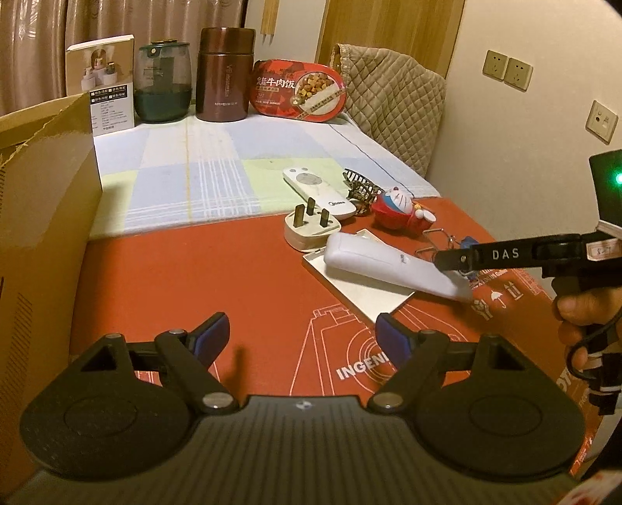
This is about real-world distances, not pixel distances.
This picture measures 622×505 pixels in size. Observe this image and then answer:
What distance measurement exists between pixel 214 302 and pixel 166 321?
1.59 inches

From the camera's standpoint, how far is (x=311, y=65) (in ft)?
1.740

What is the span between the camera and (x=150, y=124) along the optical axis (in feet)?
1.567

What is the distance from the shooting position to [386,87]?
68.2cm

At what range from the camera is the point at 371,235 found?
0.299 metres

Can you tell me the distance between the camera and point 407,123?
77.9 cm

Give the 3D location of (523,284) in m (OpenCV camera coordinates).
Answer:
(0.275, 0.048, 0.284)

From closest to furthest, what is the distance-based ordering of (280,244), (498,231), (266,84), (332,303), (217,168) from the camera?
(332,303) < (280,244) < (217,168) < (266,84) < (498,231)

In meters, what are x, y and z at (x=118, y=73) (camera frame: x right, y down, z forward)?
(-0.333, -0.312, 0.373)

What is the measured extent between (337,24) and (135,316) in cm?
75.2

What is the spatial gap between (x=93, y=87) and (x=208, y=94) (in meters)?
0.232

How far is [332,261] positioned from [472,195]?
83.3 centimetres

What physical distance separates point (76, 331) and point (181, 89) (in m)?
0.495

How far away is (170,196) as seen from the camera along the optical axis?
30.8 cm

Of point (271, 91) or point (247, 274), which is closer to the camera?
point (247, 274)

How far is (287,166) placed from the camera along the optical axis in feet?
1.320

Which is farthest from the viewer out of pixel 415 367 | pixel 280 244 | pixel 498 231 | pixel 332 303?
pixel 498 231

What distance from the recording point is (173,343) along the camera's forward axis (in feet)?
0.285

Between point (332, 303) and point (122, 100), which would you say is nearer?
point (332, 303)

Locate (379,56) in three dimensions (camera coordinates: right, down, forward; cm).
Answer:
(20.0, -50.0, 62.9)

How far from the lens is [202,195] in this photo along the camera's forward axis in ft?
1.046

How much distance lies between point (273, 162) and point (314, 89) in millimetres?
267

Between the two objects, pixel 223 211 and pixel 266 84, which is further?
pixel 266 84
